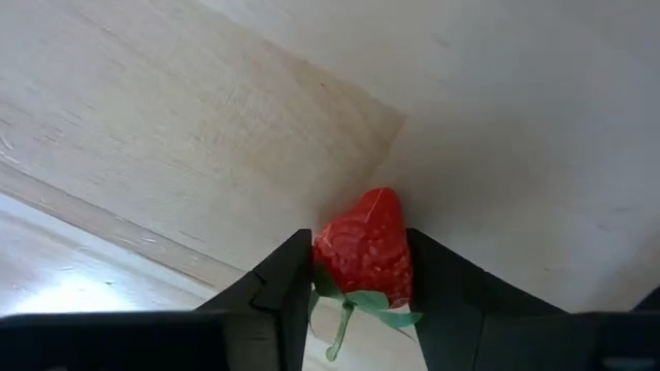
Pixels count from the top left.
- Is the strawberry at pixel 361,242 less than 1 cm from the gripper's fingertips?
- No.
